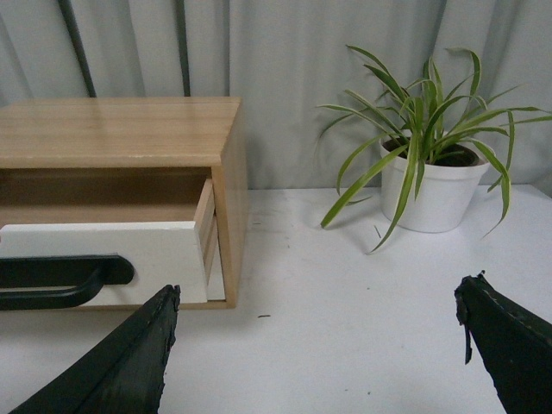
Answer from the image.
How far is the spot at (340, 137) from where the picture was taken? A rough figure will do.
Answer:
about 0.64 meters
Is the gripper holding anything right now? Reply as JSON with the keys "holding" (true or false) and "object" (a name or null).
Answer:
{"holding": false, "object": null}
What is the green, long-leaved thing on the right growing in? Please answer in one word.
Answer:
Pot
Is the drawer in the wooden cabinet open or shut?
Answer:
The drawer is open.
